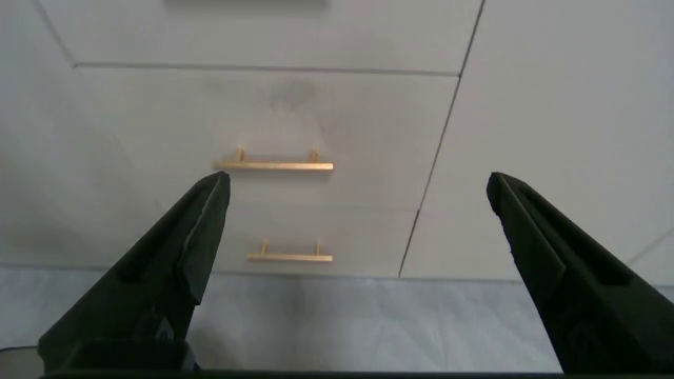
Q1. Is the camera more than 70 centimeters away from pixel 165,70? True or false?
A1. False

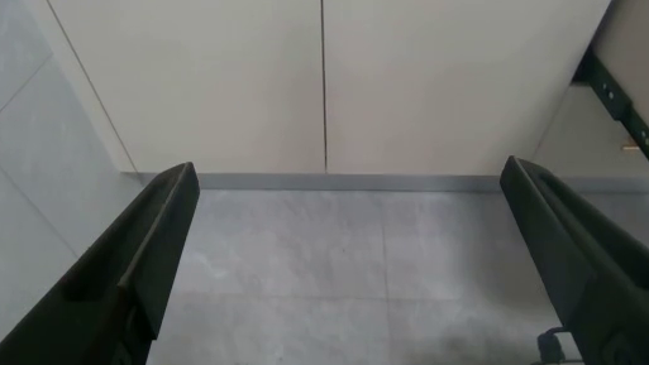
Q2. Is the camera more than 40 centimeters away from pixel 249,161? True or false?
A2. True

